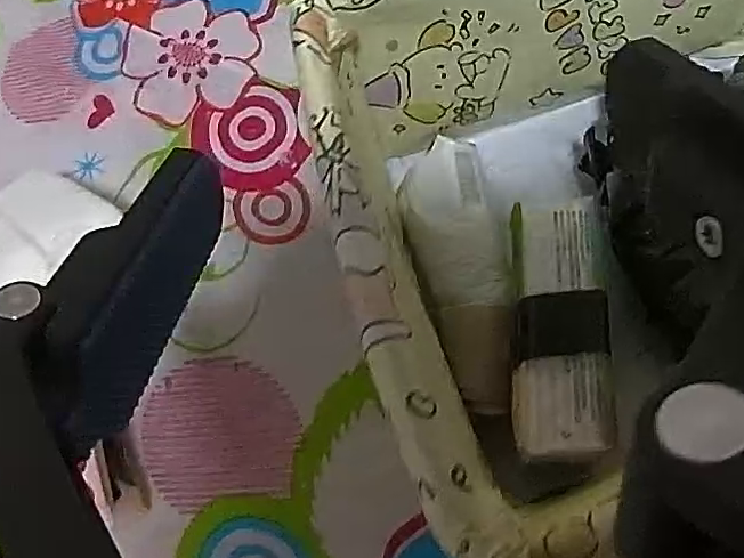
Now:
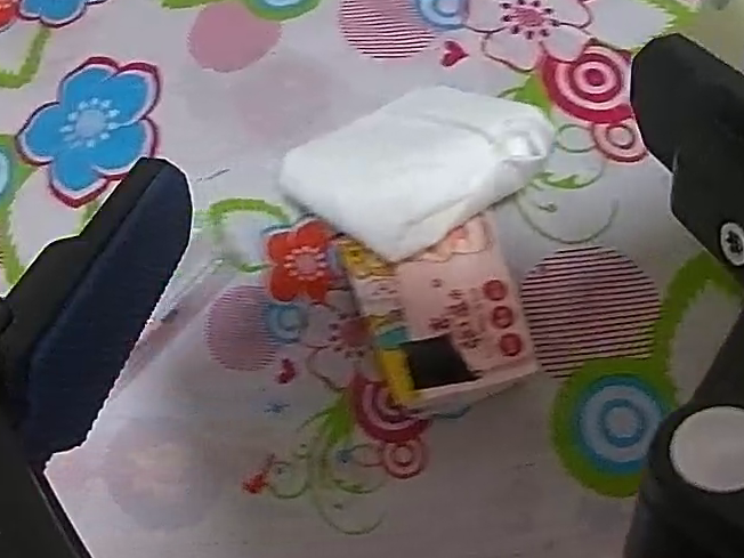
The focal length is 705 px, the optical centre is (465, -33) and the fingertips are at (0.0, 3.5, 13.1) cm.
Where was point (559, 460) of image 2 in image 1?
out of view
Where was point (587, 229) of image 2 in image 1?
[221, 333]
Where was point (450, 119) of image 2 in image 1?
[18, 224]
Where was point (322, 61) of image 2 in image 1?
out of view
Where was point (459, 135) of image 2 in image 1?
[19, 244]
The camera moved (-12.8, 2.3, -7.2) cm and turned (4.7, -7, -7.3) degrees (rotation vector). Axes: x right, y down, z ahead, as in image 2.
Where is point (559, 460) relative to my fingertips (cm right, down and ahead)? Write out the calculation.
Same point in image 1: out of view, so can't triangulate
Depth by eye: about 20.4 cm
Right of the camera: about 3.4 cm
Down from the camera: about 17.5 cm
From the fingertips = (right, down, depth) - fingertips = (3.4, 17.5, 20.4) - (0.0, 3.5, 13.1) = (3.4, 14.0, 7.3) cm
If I closed now, would that point be between the fingertips? no
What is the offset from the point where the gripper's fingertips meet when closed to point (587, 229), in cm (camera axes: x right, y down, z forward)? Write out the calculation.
Same point in image 1: (221, 333)
Lens distortion: too large to triangulate
Depth by eye: about 28.1 cm
Right of the camera: about 5.2 cm
Down from the camera: about 11.1 cm
From the fingertips = (right, down, depth) - fingertips = (5.2, 11.1, 28.1) - (0.0, 3.5, 13.1) = (5.2, 7.6, 15.0) cm
If I closed now, would that point be between the fingertips? no
